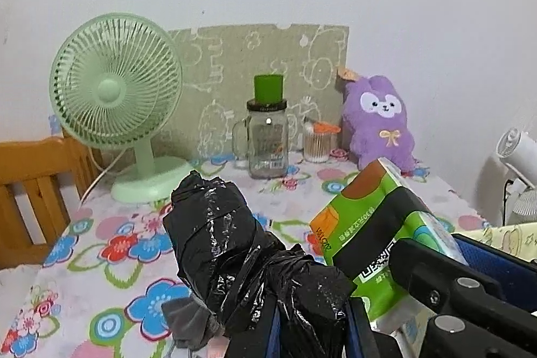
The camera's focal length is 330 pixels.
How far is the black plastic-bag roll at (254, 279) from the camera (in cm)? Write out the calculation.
True size ≈ 4.2 cm
Endpoints: (217, 323), (284, 245)
Apparent size = sqrt((284 - 217)^2 + (323 - 245)^2) = 103 px
Distance from the camera = focal length * true size / apparent size = 330 * 4.2 / 103 = 13.5 cm
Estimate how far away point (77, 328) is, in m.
0.291
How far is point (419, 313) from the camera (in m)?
0.130
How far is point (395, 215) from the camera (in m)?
0.137
